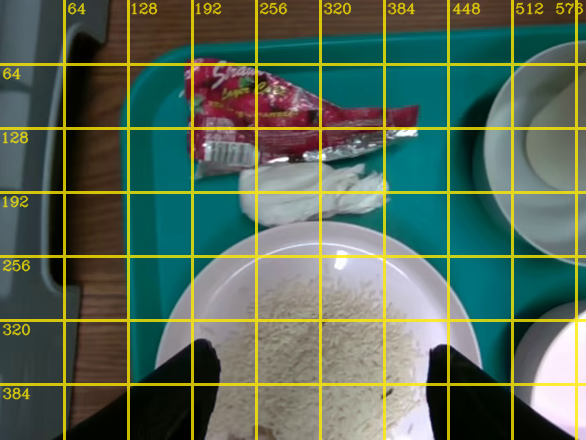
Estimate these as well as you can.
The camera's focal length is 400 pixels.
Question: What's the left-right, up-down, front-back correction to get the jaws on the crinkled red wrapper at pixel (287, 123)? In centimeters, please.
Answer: 2.0 centimeters to the left, 2.5 centimeters up and 14.9 centimeters forward to get there.

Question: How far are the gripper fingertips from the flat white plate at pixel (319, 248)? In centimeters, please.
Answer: 13.7 centimeters in a straight line.

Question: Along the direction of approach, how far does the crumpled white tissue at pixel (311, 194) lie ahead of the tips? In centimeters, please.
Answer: I'd say 13.4 centimeters.

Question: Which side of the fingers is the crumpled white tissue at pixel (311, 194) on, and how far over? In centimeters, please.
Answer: 0.6 centimeters to the left, more or less.

